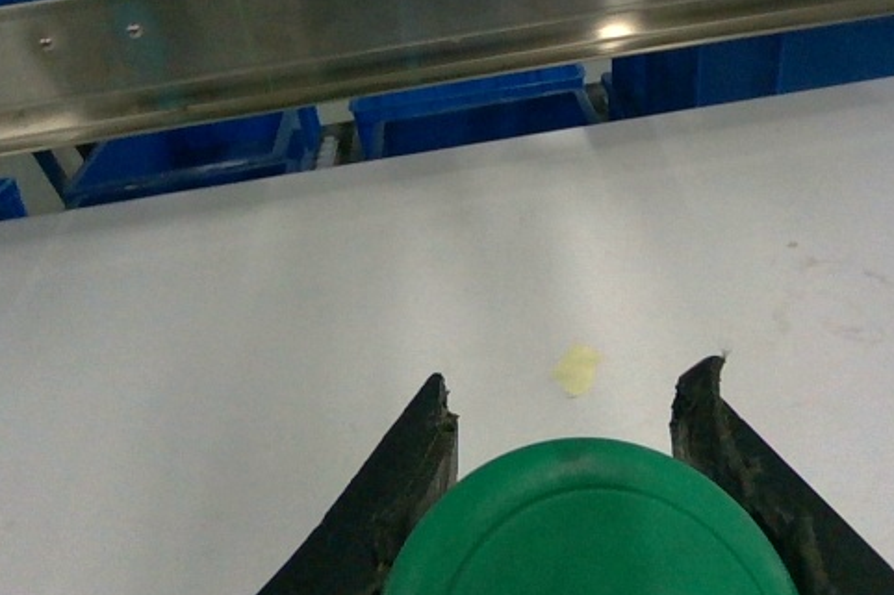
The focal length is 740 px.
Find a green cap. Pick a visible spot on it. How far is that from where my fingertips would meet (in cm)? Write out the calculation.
Where the fingertips would meet: at (557, 395), depth ~ 10.1 cm
Green cap: at (583, 549), depth ~ 6.5 cm
Ahead = object depth - fingertip depth = 6.5 - 10.1 = -3.6 cm
Right of the fingertips ~ -0.1 cm
Down from the fingertips ~ 0.6 cm
Distance = sqrt(ahead**2 + right**2 + down**2) = sqrt((-3.6)**2 + (-0.1)**2 + 0.6**2) = 3.7 cm
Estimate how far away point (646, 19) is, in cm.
47.0
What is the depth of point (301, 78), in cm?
47.4
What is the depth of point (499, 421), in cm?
38.6
